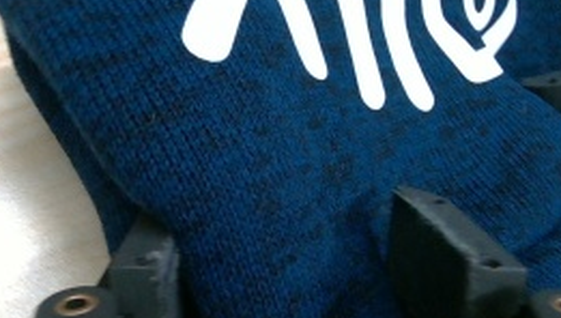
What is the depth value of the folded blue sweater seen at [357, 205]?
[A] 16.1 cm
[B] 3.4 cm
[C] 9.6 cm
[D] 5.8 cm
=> C
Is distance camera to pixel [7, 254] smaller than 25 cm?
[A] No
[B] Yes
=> B
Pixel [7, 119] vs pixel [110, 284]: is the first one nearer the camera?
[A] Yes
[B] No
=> B
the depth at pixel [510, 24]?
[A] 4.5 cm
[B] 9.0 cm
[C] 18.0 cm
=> C
